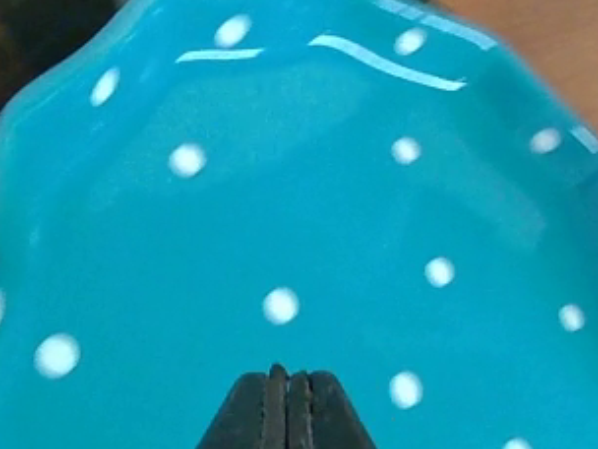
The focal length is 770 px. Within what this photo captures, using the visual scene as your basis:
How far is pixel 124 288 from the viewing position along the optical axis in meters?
0.158

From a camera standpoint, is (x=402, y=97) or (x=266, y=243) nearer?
(x=266, y=243)

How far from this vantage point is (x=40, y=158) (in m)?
0.149

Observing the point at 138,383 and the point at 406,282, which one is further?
the point at 406,282

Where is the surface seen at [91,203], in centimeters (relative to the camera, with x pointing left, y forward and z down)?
(4.4, 16.1, -0.4)

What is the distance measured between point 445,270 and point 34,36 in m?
0.114

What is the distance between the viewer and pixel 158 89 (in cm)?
17.7

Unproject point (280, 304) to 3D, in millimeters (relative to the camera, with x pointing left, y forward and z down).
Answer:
(4, 173, 17)

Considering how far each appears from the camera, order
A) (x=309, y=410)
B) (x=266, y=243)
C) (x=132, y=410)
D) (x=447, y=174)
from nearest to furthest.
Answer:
(x=309, y=410)
(x=132, y=410)
(x=266, y=243)
(x=447, y=174)

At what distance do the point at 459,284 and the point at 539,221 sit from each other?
0.123ft

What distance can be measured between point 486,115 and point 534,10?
0.137m

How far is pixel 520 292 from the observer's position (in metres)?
0.208

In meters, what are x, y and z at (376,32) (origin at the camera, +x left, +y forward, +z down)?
(-0.020, 0.200, -0.051)

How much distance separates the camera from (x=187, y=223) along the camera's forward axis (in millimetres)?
170

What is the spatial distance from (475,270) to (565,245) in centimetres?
3.5

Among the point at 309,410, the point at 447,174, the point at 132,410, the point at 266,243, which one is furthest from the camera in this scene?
the point at 447,174

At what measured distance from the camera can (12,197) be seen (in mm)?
143

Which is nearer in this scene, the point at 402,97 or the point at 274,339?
the point at 274,339

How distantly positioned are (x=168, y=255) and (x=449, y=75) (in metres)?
0.098

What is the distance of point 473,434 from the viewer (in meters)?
0.187

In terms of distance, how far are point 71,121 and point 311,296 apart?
0.216 feet

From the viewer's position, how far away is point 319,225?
0.186 meters

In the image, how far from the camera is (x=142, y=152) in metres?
0.171
